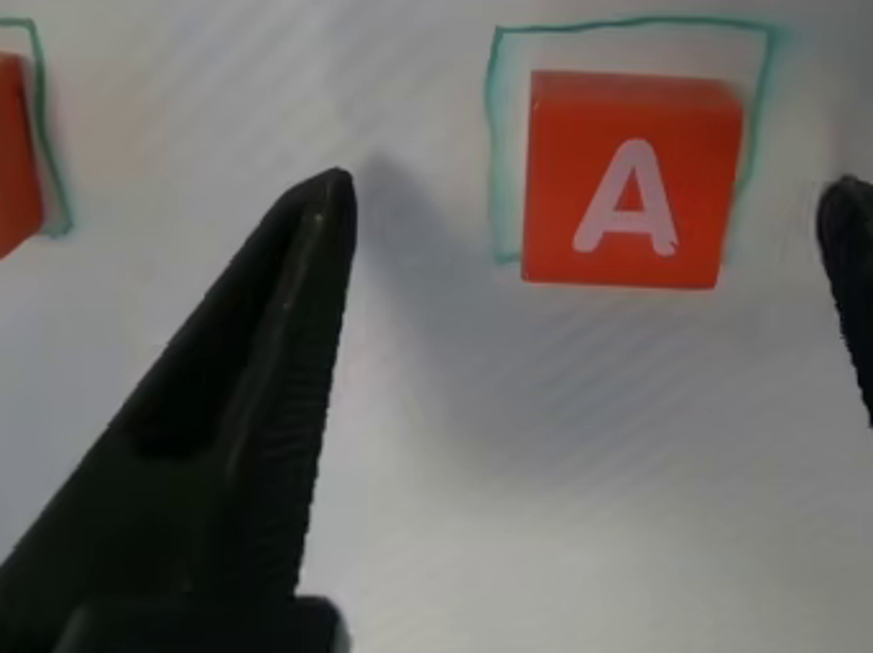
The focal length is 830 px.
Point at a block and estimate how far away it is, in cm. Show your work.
Pixel: (626, 177)
Edge pixels: (626, 284), (637, 77)
Apparent span = sqrt((637 - 626)^2 + (284 - 77)^2) = 207 px
Real span ≈ 3.1 cm
Distance from the camera = focal length * real span / apparent span = 830 * 3.1 / 207 = 12.4 cm
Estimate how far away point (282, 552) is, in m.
0.09
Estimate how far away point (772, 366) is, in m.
0.15
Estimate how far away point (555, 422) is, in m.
0.15
